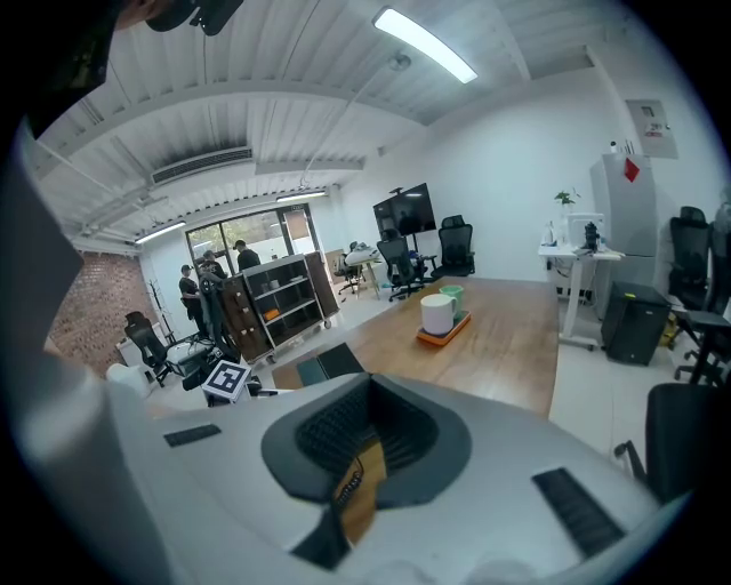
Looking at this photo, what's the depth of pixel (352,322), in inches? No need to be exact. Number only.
90
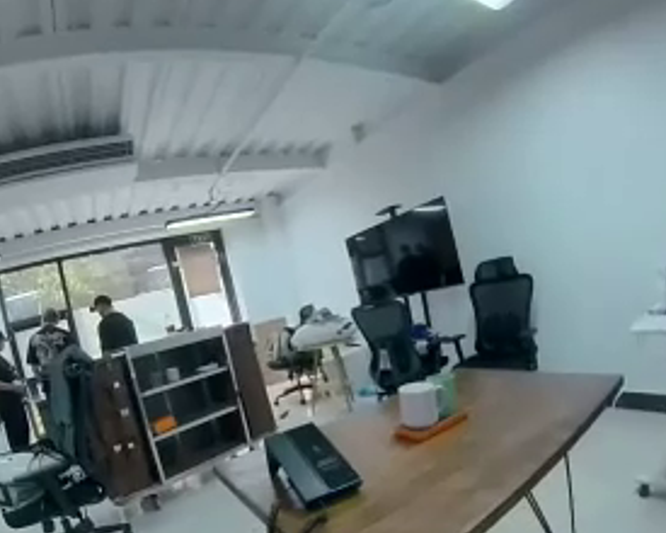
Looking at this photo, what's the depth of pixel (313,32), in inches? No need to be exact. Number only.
94
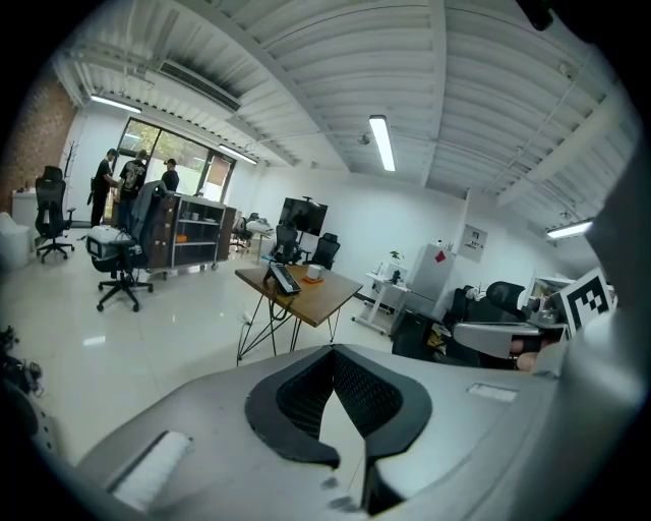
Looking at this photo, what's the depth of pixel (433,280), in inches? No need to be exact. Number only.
79
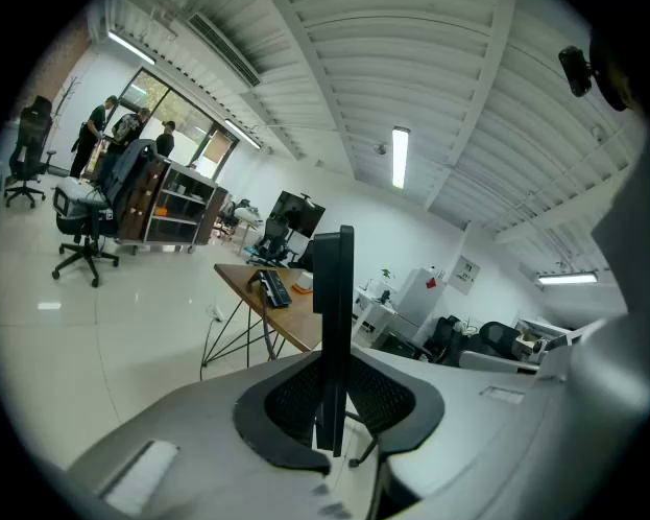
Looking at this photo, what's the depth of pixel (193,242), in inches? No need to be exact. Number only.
69
